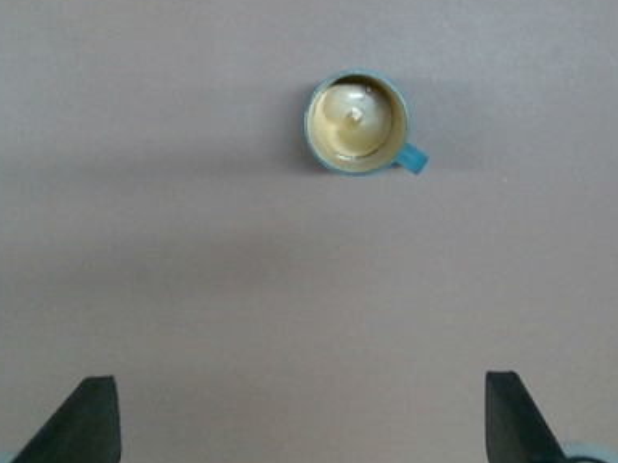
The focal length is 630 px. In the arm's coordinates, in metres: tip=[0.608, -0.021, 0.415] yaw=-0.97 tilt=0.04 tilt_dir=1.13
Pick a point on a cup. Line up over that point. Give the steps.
Cup: at (356, 116)
Spot straight below the gripper: (337, 186)
Gap right in the image ≈ 0.019 m
Gap up in the image ≈ 0.065 m
Image right, in the arm's axes = (cos(yaw), sin(yaw)) = (cos(-0.97), sin(-0.97)) = (0.565, -0.825)
Image up, in the arm's axes = (-sin(yaw), cos(yaw)) = (0.825, 0.565)
Move = gap right × image right + gap up × image up = 0.019 × (0.565, -0.825) + 0.065 × (0.825, 0.565) = (0.064, 0.021) m
Target = tip + move = (0.608, -0.021) + (0.064, 0.021) = (0.672, 0.000) m
Distance to move = √(0.064² + 0.021²) = 0.067 m
Lined up before the move (within 0.02 m)? 0.067 ≥ 0.02, so no
